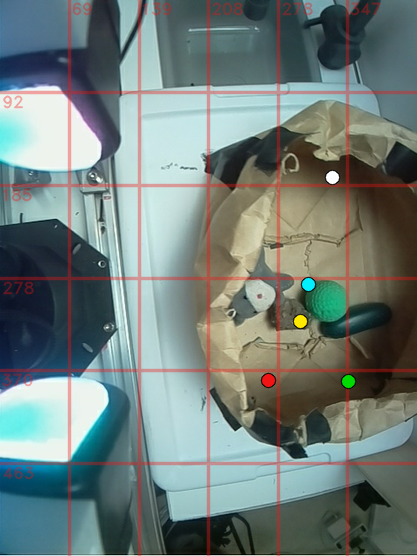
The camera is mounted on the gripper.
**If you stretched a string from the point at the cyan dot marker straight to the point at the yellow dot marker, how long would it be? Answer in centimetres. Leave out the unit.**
4.2

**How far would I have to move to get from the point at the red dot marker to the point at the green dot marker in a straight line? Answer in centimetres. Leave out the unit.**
8.6

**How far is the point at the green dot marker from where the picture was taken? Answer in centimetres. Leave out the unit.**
29.5

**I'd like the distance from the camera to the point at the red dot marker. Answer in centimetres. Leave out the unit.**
29.5

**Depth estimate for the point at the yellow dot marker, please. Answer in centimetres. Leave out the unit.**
28.6

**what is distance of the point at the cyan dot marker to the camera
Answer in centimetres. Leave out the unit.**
30.1

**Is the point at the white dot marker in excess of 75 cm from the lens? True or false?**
false

